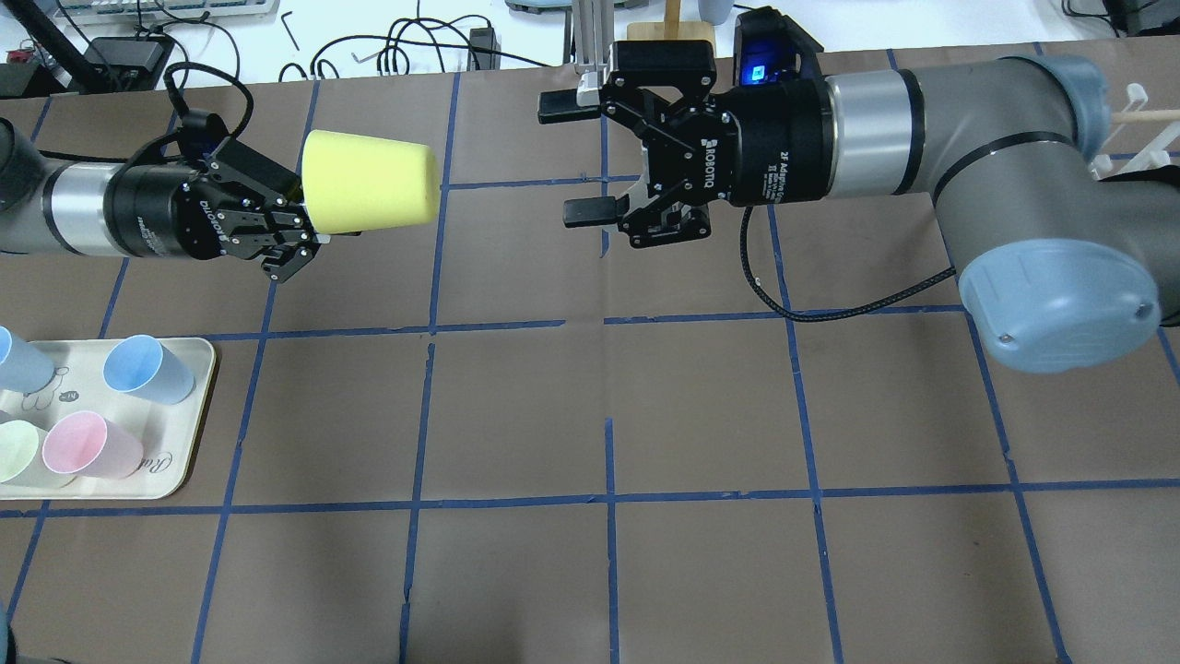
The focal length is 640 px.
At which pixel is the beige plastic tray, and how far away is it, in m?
(120, 418), 0.865 m
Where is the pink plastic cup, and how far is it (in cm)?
(76, 442), 80.5 cm
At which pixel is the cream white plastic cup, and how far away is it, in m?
(22, 459), 0.773 m
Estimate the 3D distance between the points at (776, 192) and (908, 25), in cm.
102.9
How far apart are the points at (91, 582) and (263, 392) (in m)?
0.288
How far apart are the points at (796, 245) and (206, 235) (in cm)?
72.1
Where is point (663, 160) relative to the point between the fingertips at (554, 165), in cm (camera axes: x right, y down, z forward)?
7.0, 0.1, -1.9
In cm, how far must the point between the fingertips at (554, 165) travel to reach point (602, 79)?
7.6
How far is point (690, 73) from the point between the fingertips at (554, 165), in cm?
11.2
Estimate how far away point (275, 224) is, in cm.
50.7
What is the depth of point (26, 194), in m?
0.484
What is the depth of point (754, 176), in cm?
38.6
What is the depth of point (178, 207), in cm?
48.1
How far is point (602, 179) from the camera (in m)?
0.981
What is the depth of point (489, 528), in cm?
77.8
